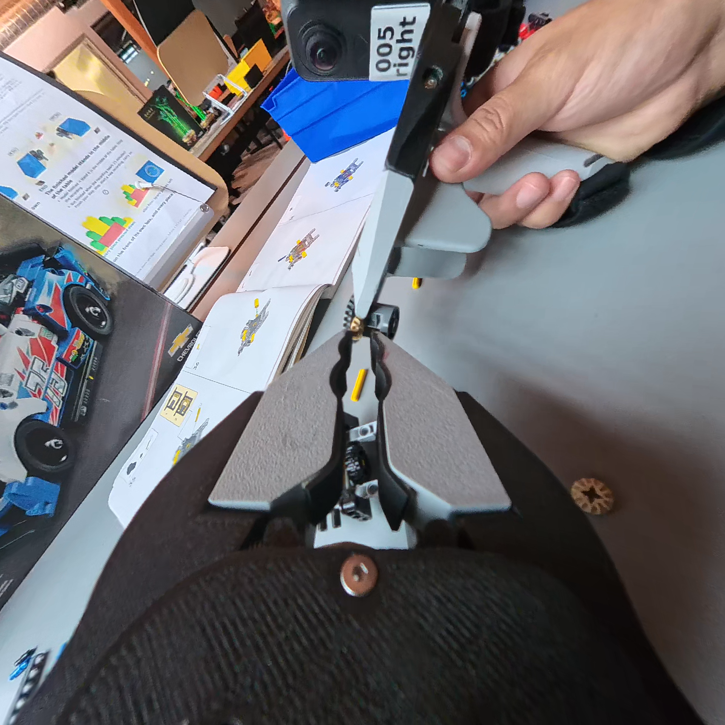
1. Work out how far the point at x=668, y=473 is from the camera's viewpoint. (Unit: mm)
109 mm.
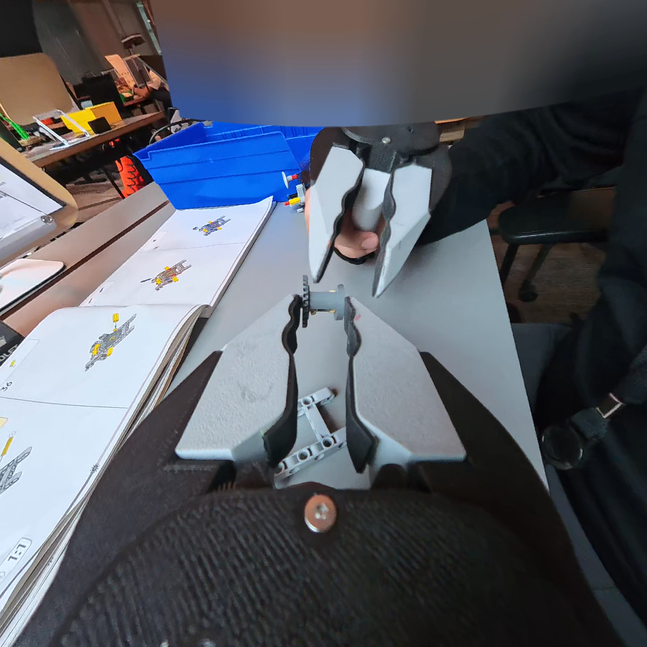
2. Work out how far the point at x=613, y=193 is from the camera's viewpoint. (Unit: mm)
322 mm.
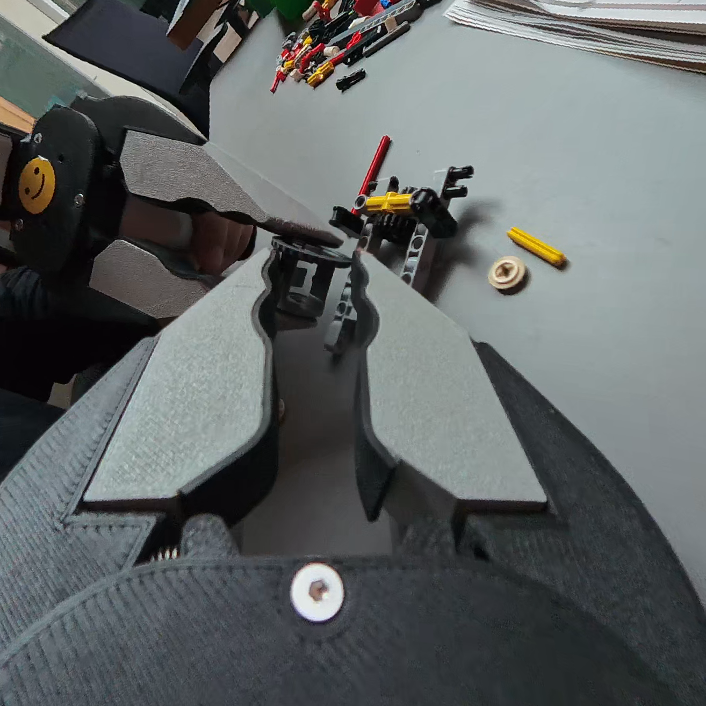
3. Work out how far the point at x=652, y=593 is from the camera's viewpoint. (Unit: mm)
62 mm.
